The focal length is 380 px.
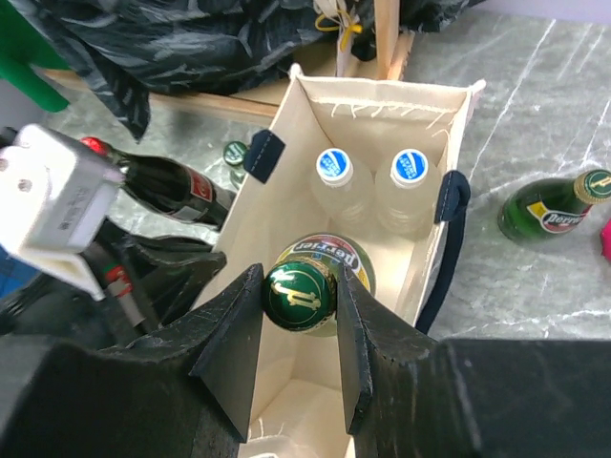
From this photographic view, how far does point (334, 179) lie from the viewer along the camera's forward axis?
333mm

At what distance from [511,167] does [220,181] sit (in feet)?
1.372

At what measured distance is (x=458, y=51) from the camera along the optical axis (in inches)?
21.16

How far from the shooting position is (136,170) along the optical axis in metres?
0.337

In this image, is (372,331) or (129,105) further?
(129,105)

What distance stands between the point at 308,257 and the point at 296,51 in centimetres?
51.7

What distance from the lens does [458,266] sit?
0.496m

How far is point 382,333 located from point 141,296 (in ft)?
0.557

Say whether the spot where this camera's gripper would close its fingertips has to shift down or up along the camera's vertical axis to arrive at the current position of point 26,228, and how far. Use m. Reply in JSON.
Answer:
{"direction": "up", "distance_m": 0.018}

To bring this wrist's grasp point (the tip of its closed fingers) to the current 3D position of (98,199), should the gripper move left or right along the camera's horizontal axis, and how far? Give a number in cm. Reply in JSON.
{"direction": "left", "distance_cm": 8.6}

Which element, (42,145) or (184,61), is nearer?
(42,145)

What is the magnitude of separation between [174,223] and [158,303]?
1.202 feet

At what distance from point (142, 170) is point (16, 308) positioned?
18.6 centimetres

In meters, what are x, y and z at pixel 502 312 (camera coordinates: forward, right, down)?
(0.477, 0.243, 0.109)

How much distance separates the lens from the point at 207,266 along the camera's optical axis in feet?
0.924

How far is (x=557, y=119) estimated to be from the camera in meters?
0.498

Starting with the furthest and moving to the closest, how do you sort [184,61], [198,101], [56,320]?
[198,101] > [184,61] > [56,320]

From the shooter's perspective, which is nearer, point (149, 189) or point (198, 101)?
point (149, 189)

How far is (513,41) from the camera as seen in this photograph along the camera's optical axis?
1.720 feet

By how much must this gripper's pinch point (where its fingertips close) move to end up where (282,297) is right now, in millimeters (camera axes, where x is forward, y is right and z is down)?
(-43, -3, 1)

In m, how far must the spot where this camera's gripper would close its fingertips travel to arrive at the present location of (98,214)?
0.092

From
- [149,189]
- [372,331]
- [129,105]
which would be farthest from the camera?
[129,105]

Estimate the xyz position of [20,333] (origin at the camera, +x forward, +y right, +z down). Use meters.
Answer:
(0.180, -0.142, 0.052)

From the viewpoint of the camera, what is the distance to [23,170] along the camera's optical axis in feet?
0.468

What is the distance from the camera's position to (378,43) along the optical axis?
454 millimetres

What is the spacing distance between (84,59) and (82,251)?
32.2 cm

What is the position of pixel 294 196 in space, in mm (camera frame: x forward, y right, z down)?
(379, -18, -31)
